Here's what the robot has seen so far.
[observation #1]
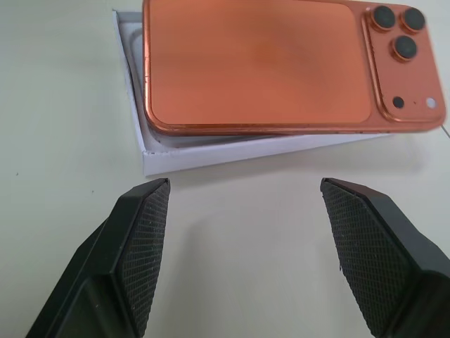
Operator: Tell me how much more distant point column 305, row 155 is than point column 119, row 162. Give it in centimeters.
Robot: ~2.9 centimeters.
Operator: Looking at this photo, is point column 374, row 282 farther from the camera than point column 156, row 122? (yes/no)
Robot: No.
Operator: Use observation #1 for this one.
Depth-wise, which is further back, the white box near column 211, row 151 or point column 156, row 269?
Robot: The white box near column 211, row 151.
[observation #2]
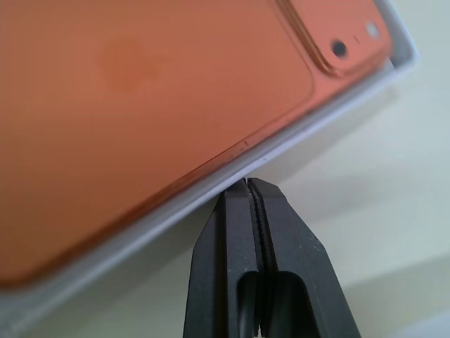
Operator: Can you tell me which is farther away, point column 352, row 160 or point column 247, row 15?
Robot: Point column 352, row 160.
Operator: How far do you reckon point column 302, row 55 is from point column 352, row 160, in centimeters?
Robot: ~5.0 centimeters.
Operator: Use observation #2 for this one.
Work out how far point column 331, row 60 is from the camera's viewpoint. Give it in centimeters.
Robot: ~8.8 centimeters.
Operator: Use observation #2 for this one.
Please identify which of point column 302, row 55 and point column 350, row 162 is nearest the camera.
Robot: Point column 302, row 55.
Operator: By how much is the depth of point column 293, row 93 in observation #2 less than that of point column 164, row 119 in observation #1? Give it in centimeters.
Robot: 2.9 centimeters.
